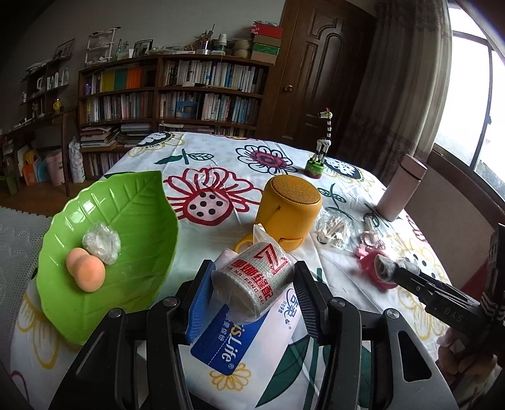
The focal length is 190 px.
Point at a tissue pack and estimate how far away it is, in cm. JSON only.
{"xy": [227, 344], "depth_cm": 10.8}
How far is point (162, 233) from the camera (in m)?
0.214
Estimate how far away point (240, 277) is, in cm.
9.8
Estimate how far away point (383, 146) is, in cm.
116.4
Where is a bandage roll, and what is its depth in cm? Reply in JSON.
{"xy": [252, 278], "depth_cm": 9.9}
